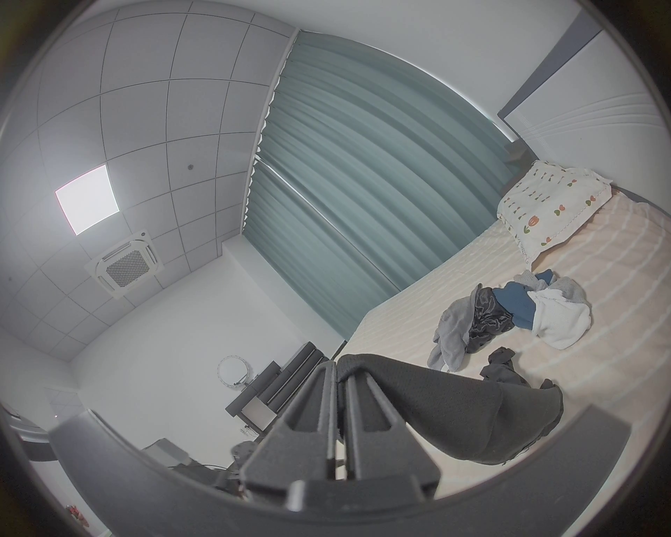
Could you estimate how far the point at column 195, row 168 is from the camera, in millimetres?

1590

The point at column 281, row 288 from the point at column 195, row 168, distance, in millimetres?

2255

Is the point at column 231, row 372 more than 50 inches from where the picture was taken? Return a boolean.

True

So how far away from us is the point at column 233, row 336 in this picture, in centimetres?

266

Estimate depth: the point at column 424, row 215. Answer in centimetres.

145

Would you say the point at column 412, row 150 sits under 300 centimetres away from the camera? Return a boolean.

True

